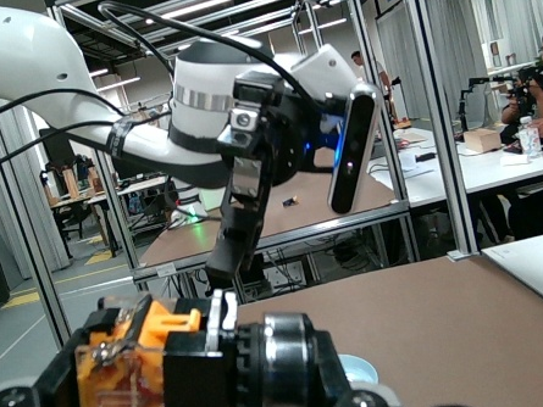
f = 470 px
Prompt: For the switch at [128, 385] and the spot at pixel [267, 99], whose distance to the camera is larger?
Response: The spot at pixel [267, 99]

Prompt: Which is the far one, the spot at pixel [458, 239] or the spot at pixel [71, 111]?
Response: The spot at pixel [458, 239]

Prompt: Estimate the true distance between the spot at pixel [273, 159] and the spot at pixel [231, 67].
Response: About 86 millimetres

